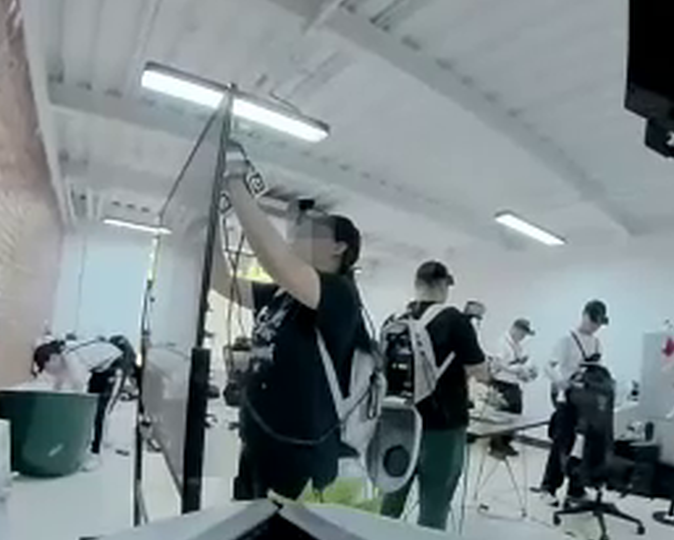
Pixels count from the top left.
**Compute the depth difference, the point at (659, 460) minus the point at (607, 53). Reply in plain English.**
Along the optical axis, the point at (659, 460) is offset behind the point at (607, 53) by 1.03 meters.

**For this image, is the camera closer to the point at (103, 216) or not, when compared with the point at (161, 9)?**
no

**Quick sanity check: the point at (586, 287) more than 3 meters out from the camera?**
yes

